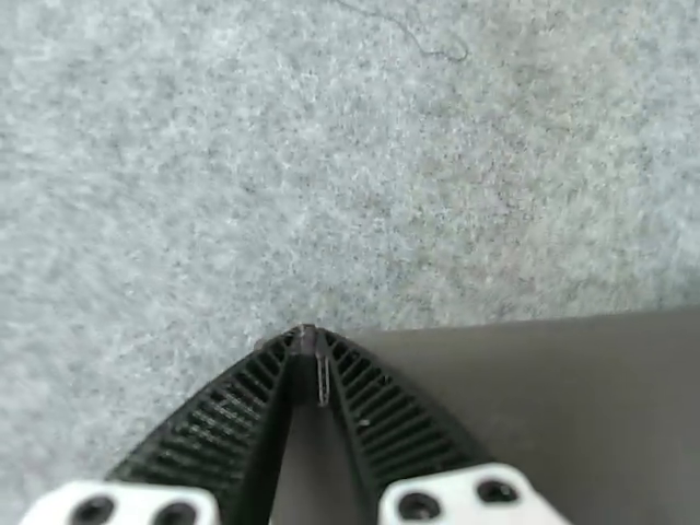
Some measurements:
- The surface at (197, 357) or the surface at (525, 103), farther from camera?
- The surface at (525, 103).
- what is distance of the surface at (187, 147) to the camera
A rough figure will do.
- 135 millimetres.
- How far away from the viewer does the surface at (326, 245) sit? A rough figure will do.
- 139 millimetres.
- How far away does the surface at (120, 334) sit from the point where this was shot? A rough figure will do.
- 129 millimetres.
- Along the viewing direction, how far away is the surface at (551, 346)? A rough figure will do.
- 138 millimetres.
